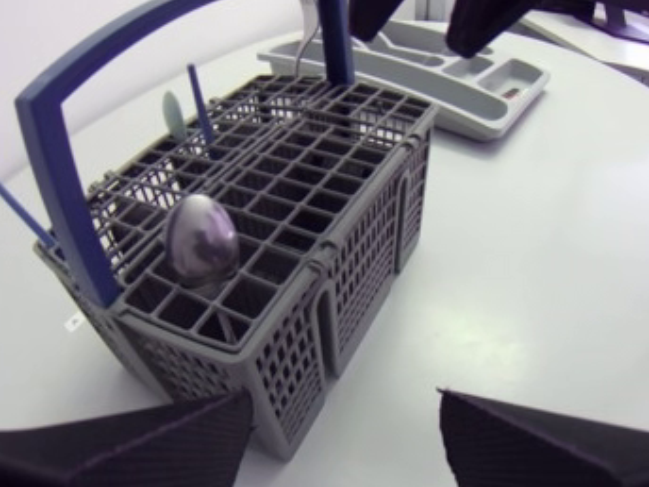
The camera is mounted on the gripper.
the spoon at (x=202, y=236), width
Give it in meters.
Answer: 0.03
